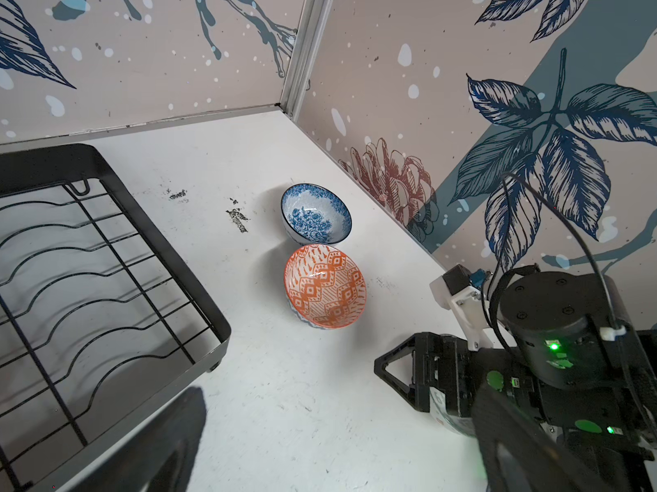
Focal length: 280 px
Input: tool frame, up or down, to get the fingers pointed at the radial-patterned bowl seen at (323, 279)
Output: down
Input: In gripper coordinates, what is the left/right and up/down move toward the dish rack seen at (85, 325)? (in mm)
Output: left by 240 mm; down by 100 mm
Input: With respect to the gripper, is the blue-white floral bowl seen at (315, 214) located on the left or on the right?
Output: left
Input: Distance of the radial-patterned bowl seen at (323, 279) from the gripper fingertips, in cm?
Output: approx. 31.4 cm
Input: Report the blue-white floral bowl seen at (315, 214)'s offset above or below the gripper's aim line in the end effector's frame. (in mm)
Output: down by 93 mm
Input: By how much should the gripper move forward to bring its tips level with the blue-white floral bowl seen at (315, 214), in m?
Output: approx. 0.394 m
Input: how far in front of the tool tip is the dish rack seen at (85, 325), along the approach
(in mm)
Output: approx. 145 mm
